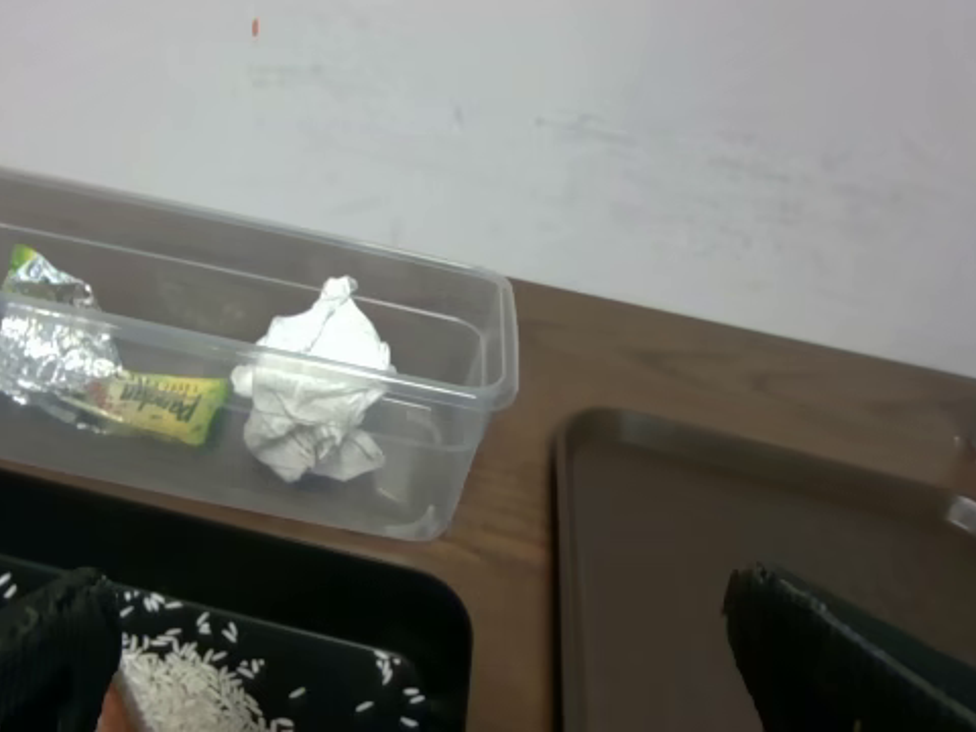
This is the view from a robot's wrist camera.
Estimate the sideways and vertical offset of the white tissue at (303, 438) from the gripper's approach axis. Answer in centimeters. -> left 4.9 centimeters; down 8.1 centimeters
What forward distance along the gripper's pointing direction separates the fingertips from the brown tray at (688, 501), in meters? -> roughly 0.242 meters
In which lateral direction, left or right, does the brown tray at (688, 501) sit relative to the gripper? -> right
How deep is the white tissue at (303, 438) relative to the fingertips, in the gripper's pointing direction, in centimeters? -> roughly 17.3 centimeters
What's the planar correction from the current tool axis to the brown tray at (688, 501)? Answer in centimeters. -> right 15.8 centimeters; down 16.8 centimeters
